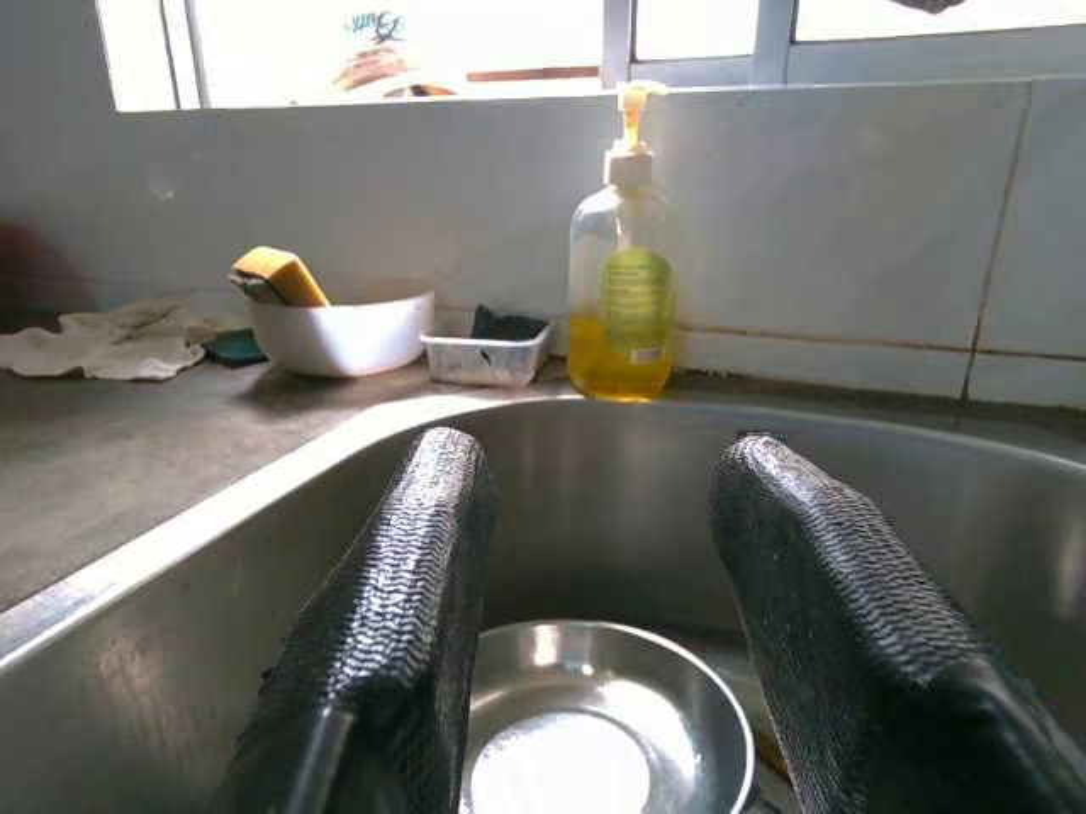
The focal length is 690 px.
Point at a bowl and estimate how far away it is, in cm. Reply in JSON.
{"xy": [367, 334], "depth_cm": 45.5}
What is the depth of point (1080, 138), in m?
0.378
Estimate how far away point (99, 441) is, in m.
0.377
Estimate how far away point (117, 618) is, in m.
0.236
